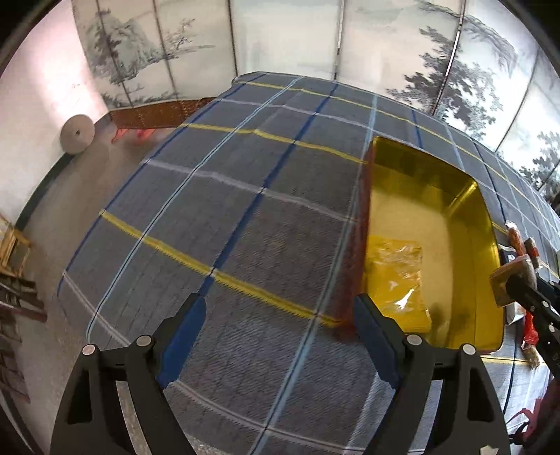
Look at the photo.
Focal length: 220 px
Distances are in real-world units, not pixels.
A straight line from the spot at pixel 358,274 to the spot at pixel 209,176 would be 21 centimetres long.
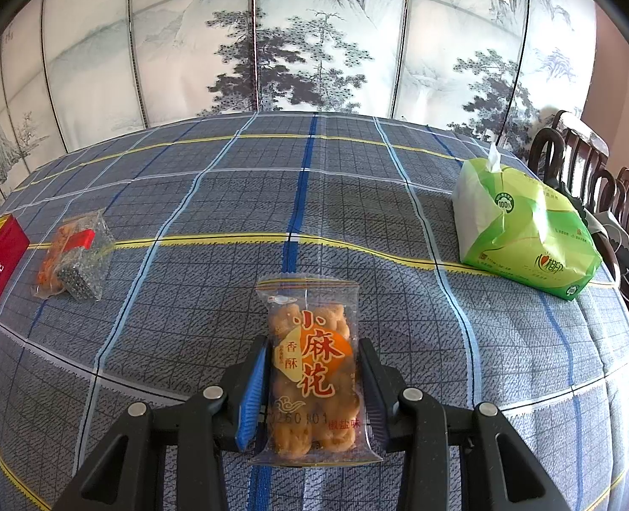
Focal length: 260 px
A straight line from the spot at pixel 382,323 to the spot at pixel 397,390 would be 6 centimetres long.
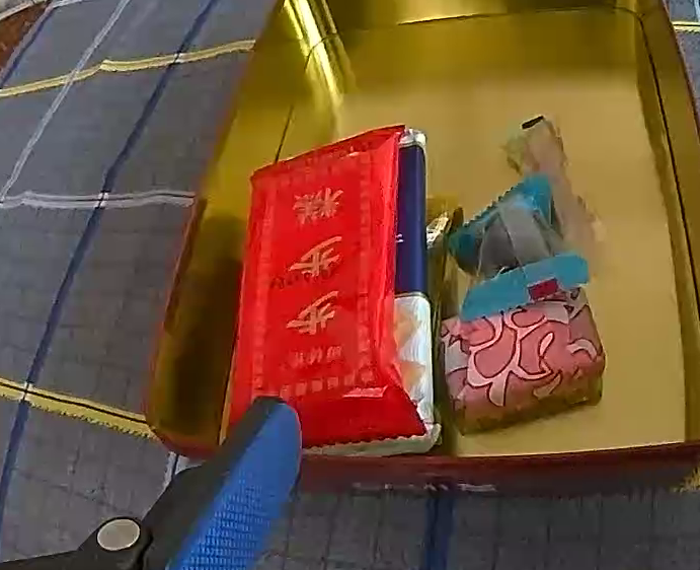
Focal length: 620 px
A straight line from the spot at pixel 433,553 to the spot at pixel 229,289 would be 12 centimetres long.
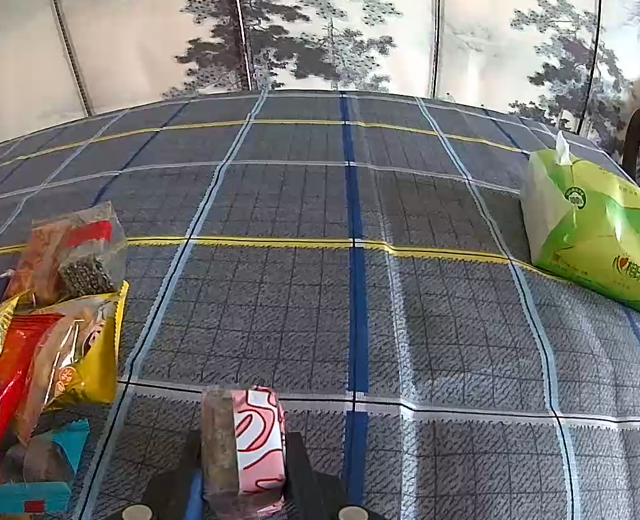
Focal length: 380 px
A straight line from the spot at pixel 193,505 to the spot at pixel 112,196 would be 29 centimetres long.
